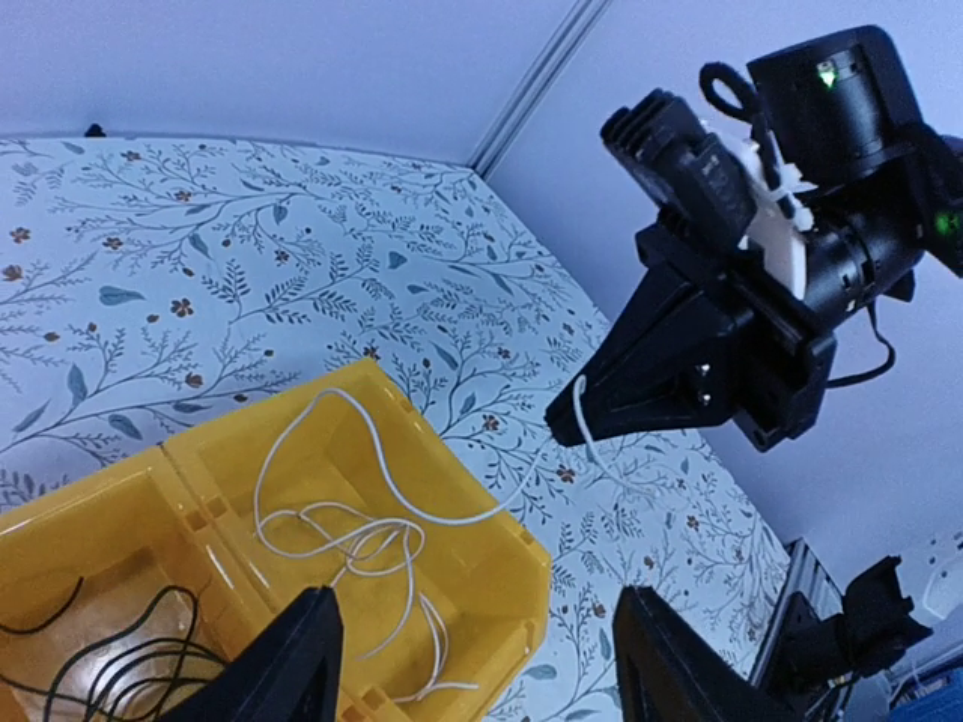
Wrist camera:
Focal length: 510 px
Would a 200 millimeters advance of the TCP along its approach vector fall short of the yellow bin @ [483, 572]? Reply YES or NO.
NO

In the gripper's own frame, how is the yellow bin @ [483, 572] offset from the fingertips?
right 3 millimeters, down 123 millimeters, forward 115 millimeters

